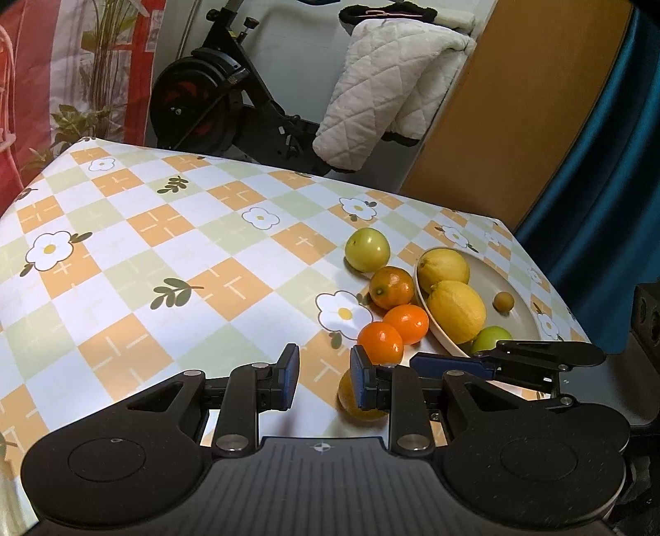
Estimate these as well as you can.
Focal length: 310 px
Query: Measure how far the spot at pixel (402, 235) and the spot at pixel (287, 19) are from each other.
1: 1181 millimeters
2: 2581 millimeters
3: 12328 millimeters
4: 5640 millimeters
Result: 1: 1181 millimeters
Query: From where the camera sits, does the spot at pixel (570, 177) lie nearer than the spot at pixel (116, 231)?
1: Yes
2: No
Result: 2: No
Query: I'd like the distance from the camera to the spot at pixel (345, 267).
1: 326 millimeters
2: 537 millimeters
3: 885 millimeters
Result: 1: 326 millimeters
Query: I'm wondering how far the spot at pixel (151, 216) is from the spot at pixel (345, 267).
1: 214 millimeters
2: 103 millimeters
3: 49 millimeters
Result: 1: 214 millimeters
Query: What depth does the camera see the spot at pixel (151, 216) at?
1: 694 millimeters
2: 180 millimeters
3: 282 millimeters
4: 443 millimeters
Result: 3: 282 millimeters
